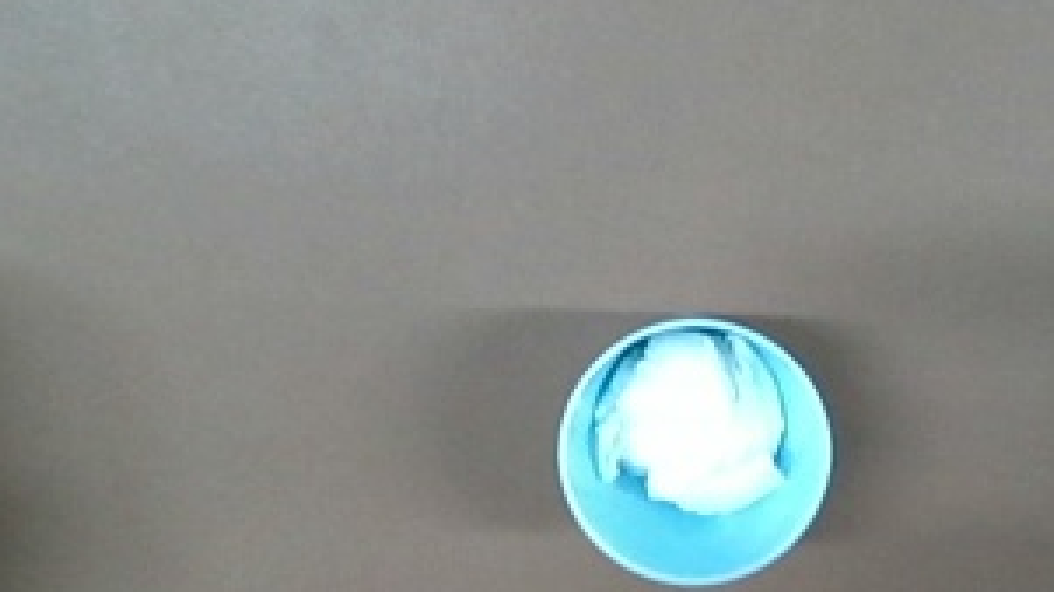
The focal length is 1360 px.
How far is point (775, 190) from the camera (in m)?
0.444
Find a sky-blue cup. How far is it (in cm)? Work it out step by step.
Position in the image: (674, 548)
Edge pixels: (558, 453), (831, 453)
Size in the image = 831 − 558 = 273 px
Real size ≈ 8.1 cm
Depth = focal length × real size / size in the image = 1360 × 8.1 / 273 = 40.4 cm
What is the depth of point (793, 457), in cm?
41.8
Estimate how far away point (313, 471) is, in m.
0.470
